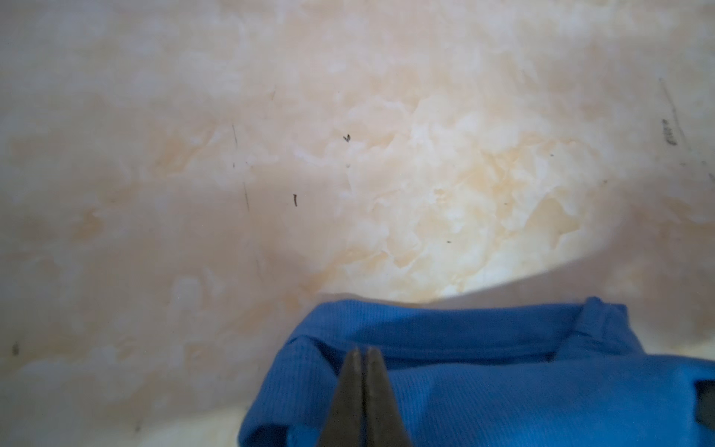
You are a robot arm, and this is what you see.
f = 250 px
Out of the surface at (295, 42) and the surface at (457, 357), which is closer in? The surface at (457, 357)
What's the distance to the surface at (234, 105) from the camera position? About 14.4 centimeters
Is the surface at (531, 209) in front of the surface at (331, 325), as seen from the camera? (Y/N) N
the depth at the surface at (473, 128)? About 17.0 centimeters
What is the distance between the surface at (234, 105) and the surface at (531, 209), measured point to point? About 19.2 centimeters
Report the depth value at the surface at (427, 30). About 18.2 centimeters
